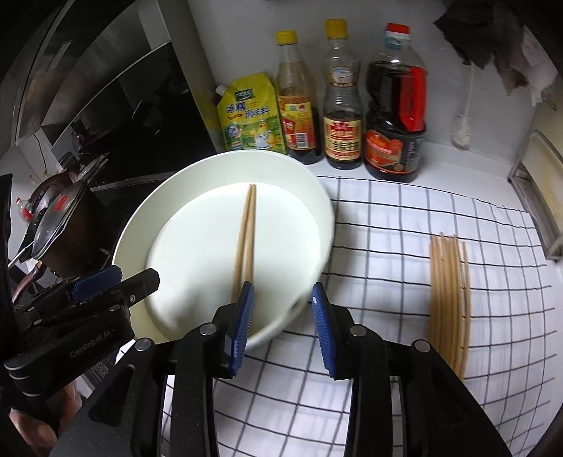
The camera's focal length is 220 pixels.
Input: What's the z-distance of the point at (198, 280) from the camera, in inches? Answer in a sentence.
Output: Relative to the camera, the point at (198, 280) sits at a depth of 10.1 inches.
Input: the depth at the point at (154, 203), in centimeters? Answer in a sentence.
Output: The z-distance from the camera to the point at (154, 203) is 30.2 centimeters.
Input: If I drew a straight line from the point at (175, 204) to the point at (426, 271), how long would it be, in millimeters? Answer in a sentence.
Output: In the real scene, the point at (175, 204) and the point at (426, 271) are separated by 391 millimeters, point to point.
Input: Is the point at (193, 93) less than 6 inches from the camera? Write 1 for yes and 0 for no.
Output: 0
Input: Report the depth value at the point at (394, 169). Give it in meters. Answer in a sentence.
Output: The camera is separated from the point at (394, 169) by 0.297 meters.
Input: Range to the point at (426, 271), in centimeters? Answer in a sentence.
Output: The point at (426, 271) appears at a camera distance of 22.8 centimeters.
